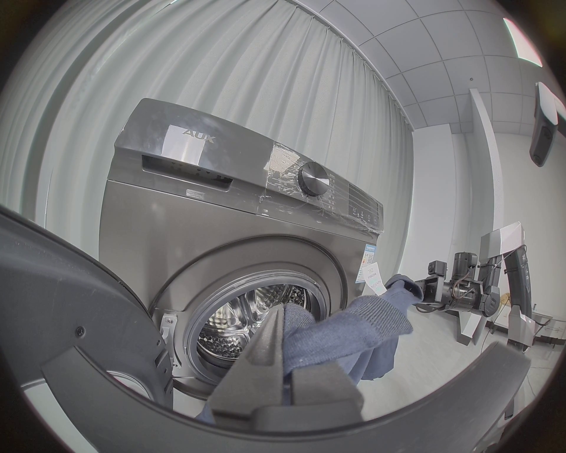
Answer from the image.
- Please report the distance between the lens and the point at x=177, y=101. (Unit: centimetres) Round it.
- 50 cm
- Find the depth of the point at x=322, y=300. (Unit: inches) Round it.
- 13 in
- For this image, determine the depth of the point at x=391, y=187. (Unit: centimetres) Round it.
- 149 cm
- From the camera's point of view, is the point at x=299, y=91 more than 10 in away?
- yes
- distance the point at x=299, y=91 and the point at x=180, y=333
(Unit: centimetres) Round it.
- 127 cm
